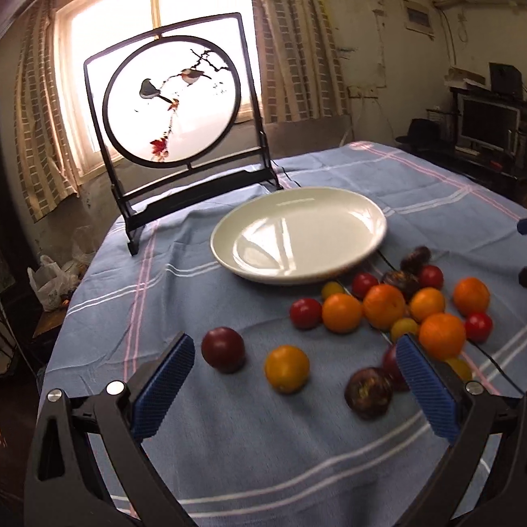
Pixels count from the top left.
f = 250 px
Which one is closer to the lens, the white plate or the orange at (384, 304), in this image?

orange

I'm about to grab the red tomato at (306, 310). How wide is it, in millimeters? Leave out the unit.

31

Compare the depth of the red tomato at (306, 310) and the dark wrinkled fruit at (369, 390). Which is farther?

red tomato

how far is it the orange at (384, 304) to the dark red fruit at (222, 344)
Give it in millimeters. Leave out the unit.

150

